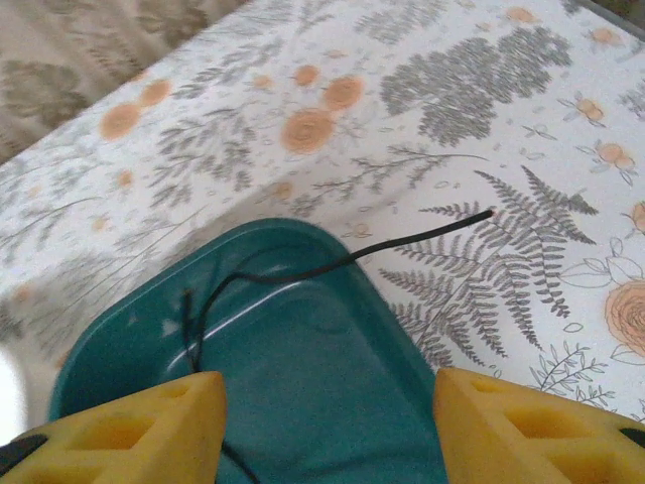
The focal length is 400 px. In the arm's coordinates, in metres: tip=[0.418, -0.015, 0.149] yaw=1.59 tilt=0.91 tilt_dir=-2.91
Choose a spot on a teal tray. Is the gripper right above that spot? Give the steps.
Teal tray: pixel (334, 353)
Where the gripper would land: (391, 409)
Offset right in the picture ≈ -0.030 m
Offset up in the picture ≈ 0.031 m
Picture right, in the arm's axes = (cos(yaw), sin(yaw)) = (cos(1.59), sin(1.59)) = (-0.019, 1.000)
Picture up, in the arm's axes = (-sin(yaw), cos(yaw)) = (-1.000, -0.019)
Move = offset right × picture right + offset up × picture up = -0.030 × (-0.019, 1.000) + 0.031 × (-1.000, -0.019) = (-0.030, -0.031) m
Goal = tip + move = (0.418, -0.015) + (-0.030, -0.031) = (0.388, -0.046) m
Length of the move = √((-0.030)² + (-0.031)²) = 0.043 m
Lined up (within 0.02 m)? 0.043 ≥ 0.02, so no
